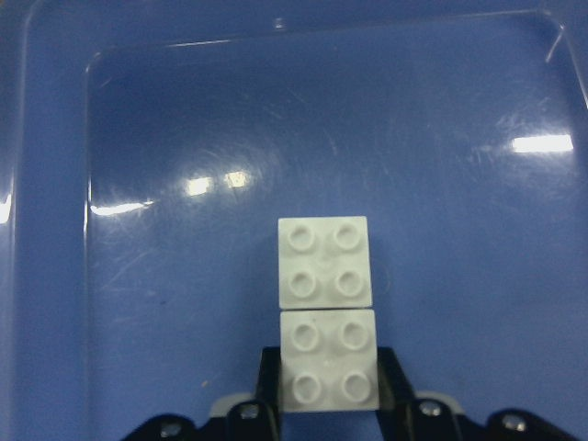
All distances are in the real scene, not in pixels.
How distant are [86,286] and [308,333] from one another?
0.090m

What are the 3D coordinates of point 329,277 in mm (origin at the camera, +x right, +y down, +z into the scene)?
(10, 20, 145)

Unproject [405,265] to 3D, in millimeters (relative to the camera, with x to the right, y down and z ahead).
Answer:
(42, 19, 168)

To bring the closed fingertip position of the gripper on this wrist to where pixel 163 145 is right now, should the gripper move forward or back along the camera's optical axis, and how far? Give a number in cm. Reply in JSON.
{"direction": "forward", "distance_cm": 2.1}

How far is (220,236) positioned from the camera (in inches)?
6.73

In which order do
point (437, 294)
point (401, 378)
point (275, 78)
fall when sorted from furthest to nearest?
point (275, 78) → point (437, 294) → point (401, 378)

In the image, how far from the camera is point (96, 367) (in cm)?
15.8

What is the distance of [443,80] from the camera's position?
0.617 ft

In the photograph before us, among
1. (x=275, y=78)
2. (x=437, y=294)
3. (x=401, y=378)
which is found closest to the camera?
(x=401, y=378)

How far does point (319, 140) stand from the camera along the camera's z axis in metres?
0.181

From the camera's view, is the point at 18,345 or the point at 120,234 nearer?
the point at 18,345

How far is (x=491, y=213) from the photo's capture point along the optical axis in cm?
17.3

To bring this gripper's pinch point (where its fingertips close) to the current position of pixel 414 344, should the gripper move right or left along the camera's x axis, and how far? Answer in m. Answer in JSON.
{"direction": "right", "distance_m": 0.033}

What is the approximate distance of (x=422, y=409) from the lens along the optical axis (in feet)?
0.366

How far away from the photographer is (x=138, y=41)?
19.1 centimetres

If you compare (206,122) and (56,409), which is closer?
(56,409)

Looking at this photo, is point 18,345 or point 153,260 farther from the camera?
point 153,260

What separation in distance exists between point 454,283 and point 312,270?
6.0cm

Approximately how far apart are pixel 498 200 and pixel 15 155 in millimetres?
183

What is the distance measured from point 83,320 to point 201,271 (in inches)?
1.89

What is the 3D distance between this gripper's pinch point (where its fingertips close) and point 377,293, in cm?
3.7

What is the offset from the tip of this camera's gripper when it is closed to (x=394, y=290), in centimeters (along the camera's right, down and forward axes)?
(2.6, -3.2, 0.6)

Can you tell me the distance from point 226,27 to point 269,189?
7.9 cm

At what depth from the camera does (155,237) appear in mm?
171

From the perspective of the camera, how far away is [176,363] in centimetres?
15.9

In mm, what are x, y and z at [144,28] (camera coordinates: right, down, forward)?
(-69, -84, 187)

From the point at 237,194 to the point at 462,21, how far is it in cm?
13.1
